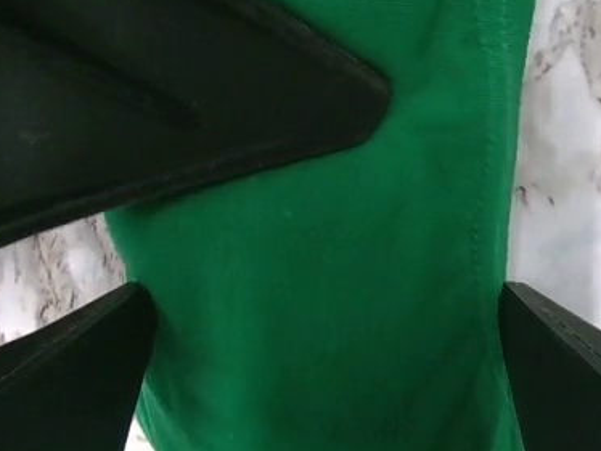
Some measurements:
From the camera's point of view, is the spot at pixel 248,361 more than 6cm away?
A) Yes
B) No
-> A) Yes
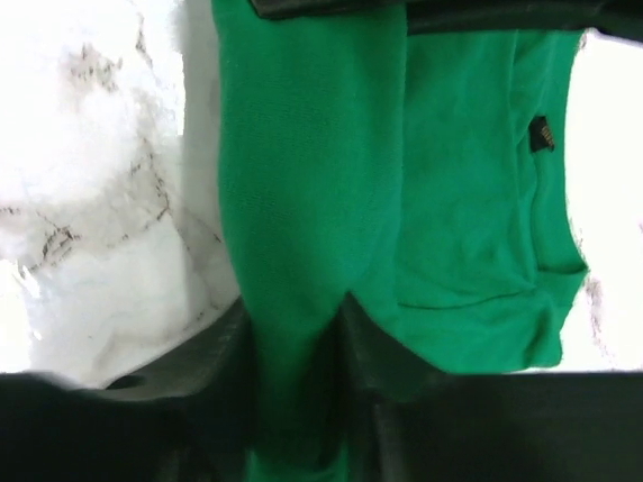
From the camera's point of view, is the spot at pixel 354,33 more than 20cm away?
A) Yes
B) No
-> B) No
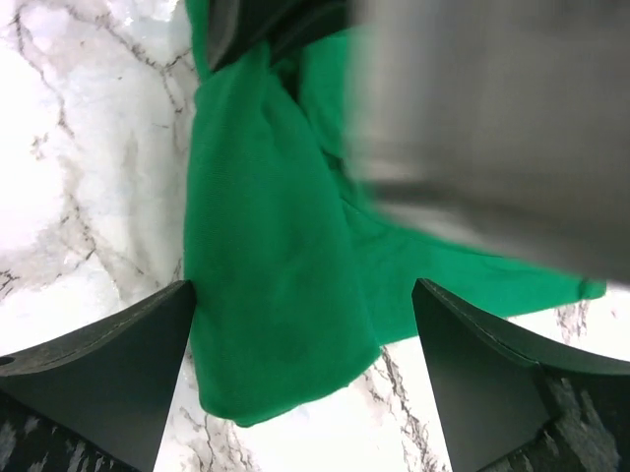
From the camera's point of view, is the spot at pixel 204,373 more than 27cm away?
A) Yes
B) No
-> B) No
